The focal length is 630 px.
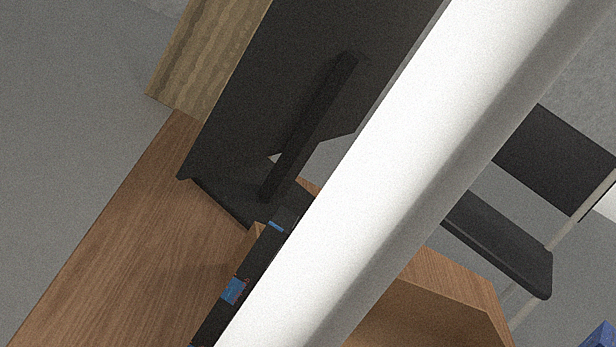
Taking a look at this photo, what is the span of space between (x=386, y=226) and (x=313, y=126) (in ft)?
2.065

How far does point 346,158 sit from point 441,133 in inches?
2.30

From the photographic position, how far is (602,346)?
775 mm

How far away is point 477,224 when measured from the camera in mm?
2030

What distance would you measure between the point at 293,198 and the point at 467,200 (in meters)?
1.265

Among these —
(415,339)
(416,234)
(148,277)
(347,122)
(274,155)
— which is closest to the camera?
(416,234)

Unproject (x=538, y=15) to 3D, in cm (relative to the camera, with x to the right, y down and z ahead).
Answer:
(9.7, -6.7, 26.4)

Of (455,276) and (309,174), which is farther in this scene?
(309,174)

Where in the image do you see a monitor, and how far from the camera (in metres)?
(298, 98), 0.870 metres

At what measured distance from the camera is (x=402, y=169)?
0.298 m

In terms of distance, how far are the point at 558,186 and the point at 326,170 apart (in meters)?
1.123

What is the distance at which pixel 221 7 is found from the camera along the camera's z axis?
241.8cm

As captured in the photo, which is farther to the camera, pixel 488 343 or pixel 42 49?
pixel 42 49

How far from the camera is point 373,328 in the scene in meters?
0.877

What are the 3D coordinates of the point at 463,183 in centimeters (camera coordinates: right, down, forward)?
(7.6, 0.5, 30.6)

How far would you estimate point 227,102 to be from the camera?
0.704 m

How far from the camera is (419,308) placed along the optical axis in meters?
0.913

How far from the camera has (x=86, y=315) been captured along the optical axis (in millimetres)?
625
